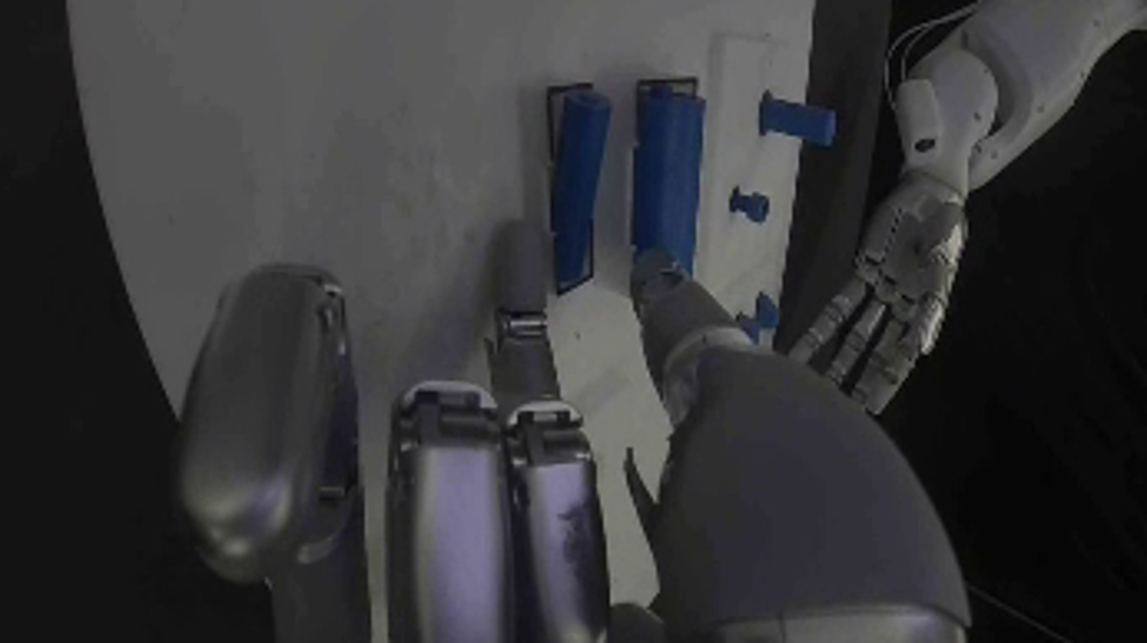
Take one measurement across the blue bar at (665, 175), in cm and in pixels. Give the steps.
True span ≈ 2.3 cm
Opposite edges: (633, 173), (696, 178)
Span in the image = √((696 - 633)² + (178 - 173)²) = 63 px
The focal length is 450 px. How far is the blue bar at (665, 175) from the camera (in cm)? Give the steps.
Distance from the camera = focal length × true span / span in the image = 450 × 2.3 / 63 = 16.4 cm
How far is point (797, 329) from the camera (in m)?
0.465
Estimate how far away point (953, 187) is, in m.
0.335
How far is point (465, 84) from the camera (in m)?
0.114
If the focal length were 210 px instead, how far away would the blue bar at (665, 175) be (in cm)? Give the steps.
Distance from the camera = focal length × true span / span in the image = 210 × 2.3 / 63 = 7.7 cm
